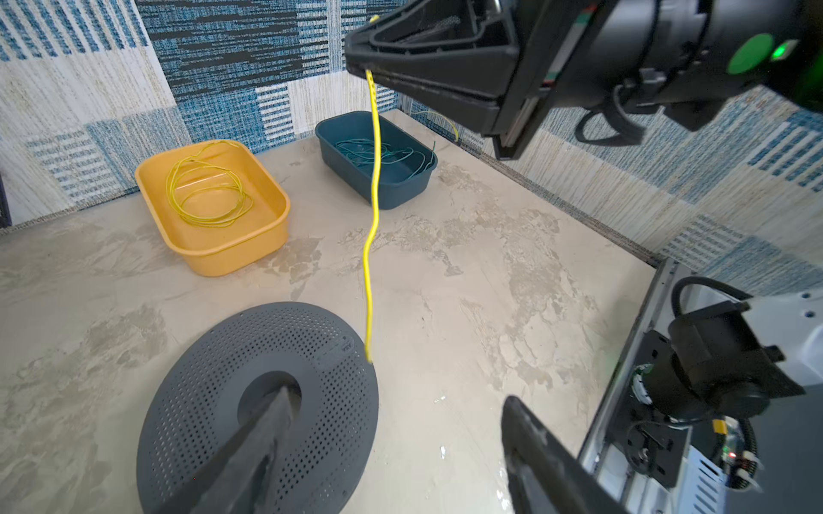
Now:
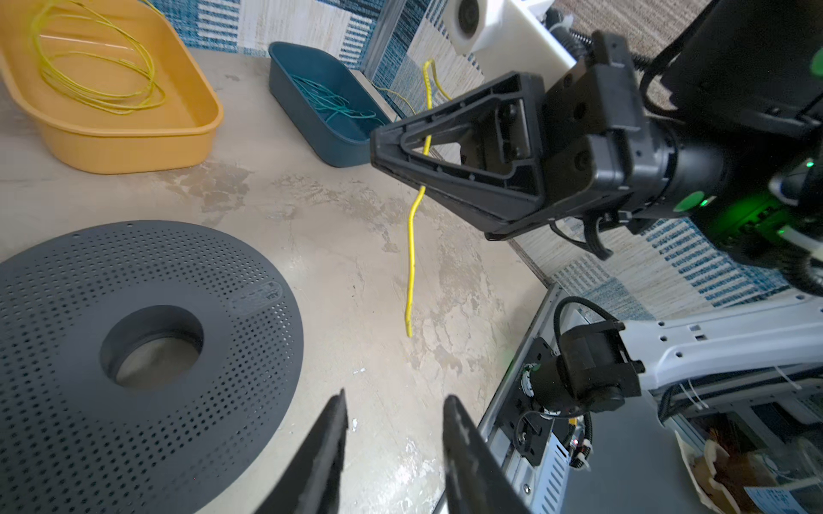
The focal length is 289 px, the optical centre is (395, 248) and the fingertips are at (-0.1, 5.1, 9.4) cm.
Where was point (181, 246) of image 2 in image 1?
[275, 322]
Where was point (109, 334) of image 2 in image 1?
[240, 401]
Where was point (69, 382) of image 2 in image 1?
[223, 439]
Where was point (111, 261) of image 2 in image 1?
[234, 345]
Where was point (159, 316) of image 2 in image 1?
[270, 379]
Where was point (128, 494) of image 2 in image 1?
out of view
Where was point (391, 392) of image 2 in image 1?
[476, 416]
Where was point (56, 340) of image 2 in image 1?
[212, 410]
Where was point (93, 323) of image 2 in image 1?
[230, 394]
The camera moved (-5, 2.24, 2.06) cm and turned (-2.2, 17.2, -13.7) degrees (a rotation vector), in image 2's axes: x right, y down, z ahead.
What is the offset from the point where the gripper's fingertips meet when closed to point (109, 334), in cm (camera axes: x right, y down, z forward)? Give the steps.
Same point in image 1: (240, 401)
Lens distortion: small, but non-square pixels can throw off triangulation
Estimated depth ≈ 19.1 cm
Right of the camera ≈ -19.0 cm
Down from the camera ≈ 5.4 cm
Offset = (right, down, depth) - fingertips = (-19.0, 5.4, 19.1) - (-0.1, 5.1, 9.4) = (-18.9, 0.3, 9.7) cm
Between the fingers? no
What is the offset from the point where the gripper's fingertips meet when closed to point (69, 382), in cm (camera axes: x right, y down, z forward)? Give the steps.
Same point in image 1: (223, 439)
Lens distortion: small, but non-square pixels can throw off triangulation
Estimated depth ≈ 16.8 cm
Right of the camera ≈ -19.0 cm
Down from the camera ≈ 7.4 cm
Offset = (right, down, depth) - fingertips = (-19.0, 7.4, 16.8) - (-0.1, 5.1, 9.4) = (-18.9, 2.3, 7.4) cm
Between the fingers? no
